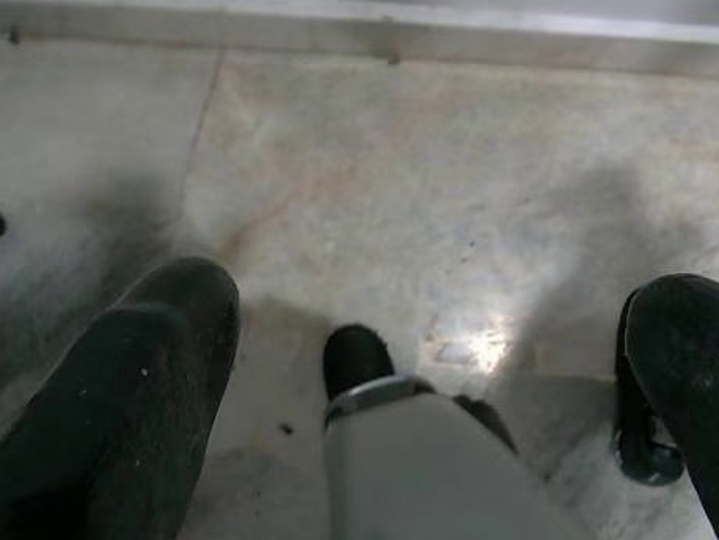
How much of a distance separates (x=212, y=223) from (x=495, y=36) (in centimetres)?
34.0

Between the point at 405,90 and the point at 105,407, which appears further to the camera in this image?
the point at 405,90

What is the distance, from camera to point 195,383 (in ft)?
0.278

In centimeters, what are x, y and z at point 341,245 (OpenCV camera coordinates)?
(-1.8, -2.6, 66.6)

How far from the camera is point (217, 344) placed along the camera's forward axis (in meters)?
0.094

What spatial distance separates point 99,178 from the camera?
676 millimetres

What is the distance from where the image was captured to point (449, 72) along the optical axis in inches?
26.14

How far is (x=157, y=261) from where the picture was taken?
0.677m

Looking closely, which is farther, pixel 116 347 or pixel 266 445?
pixel 266 445

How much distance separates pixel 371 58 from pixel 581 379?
403mm

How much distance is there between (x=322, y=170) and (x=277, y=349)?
0.630ft

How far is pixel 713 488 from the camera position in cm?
8.0

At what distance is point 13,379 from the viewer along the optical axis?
2.257 feet

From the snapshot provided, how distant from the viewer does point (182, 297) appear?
87 mm

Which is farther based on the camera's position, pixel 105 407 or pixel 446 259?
pixel 446 259

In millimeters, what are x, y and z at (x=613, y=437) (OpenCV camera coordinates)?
(264, 174, 659)

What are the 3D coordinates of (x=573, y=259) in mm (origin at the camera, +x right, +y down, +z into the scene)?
(226, -11, 664)

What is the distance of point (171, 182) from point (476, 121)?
1.068ft

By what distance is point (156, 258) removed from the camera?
0.676 metres

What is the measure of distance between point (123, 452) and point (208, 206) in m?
0.628

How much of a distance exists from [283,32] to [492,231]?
0.291 metres
